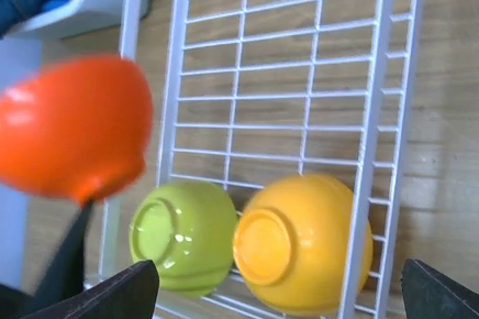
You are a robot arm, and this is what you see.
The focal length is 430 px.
To place the orange bowl located at x=66, y=133 at the yellow-green bowl located at x=184, y=224, the robot would have to move it horizontally to the right in the image.
The answer for where the yellow-green bowl located at x=184, y=224 is vertically in the image relative to the orange bowl located at x=66, y=133 is down.
toward the orange bowl located at x=66, y=133, the camera-relative depth direction for the yellow-green bowl located at x=184, y=224: closer
